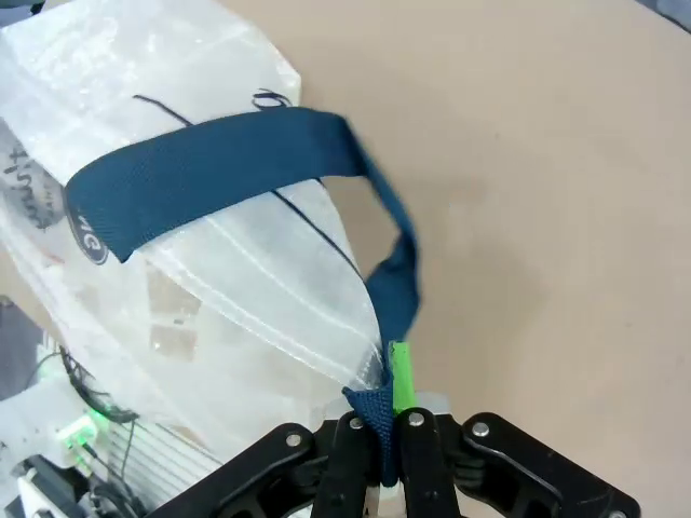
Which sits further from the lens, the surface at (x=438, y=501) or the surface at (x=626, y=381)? The surface at (x=626, y=381).
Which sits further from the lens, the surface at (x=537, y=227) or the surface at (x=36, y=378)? The surface at (x=36, y=378).
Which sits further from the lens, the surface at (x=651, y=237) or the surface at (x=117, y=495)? The surface at (x=117, y=495).
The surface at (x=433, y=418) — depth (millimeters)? 98 mm.
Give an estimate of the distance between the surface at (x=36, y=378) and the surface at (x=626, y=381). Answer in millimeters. 983 mm.
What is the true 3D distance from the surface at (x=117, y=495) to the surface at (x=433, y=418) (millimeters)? 787 mm.
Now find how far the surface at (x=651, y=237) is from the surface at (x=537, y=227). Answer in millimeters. 113 mm.
